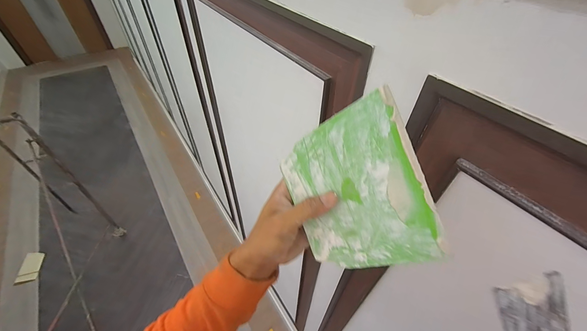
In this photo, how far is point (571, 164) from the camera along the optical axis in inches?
10.17

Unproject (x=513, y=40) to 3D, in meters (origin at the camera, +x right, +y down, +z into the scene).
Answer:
(0.237, -0.134, 0.269)

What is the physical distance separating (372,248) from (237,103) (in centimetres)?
141.7

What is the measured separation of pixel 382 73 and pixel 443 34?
4.05 inches

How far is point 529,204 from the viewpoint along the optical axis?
302 mm

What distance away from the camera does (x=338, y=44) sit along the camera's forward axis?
479mm

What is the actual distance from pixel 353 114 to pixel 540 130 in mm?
208

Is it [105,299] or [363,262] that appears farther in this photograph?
[105,299]

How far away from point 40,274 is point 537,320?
9.550ft

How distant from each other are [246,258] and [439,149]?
0.323 metres

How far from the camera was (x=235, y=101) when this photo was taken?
1.529 m

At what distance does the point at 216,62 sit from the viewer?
1.322 metres

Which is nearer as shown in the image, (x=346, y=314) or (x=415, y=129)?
(x=415, y=129)

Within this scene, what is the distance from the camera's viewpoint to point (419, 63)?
34.5 centimetres

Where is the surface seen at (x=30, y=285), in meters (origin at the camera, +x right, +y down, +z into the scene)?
(-1.995, 0.910, 1.899)

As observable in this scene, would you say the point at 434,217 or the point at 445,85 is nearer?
the point at 434,217

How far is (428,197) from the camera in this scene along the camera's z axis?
0.235m

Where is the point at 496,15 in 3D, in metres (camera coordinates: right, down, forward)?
(0.213, -0.157, 0.263)

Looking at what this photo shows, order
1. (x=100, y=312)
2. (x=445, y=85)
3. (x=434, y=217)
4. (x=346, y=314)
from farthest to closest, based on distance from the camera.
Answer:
(x=100, y=312) → (x=346, y=314) → (x=445, y=85) → (x=434, y=217)

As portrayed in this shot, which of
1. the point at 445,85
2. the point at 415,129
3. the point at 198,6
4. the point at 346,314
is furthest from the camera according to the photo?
the point at 198,6

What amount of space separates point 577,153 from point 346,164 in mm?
231

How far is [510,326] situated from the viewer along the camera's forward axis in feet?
0.596

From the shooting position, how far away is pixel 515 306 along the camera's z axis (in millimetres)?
186
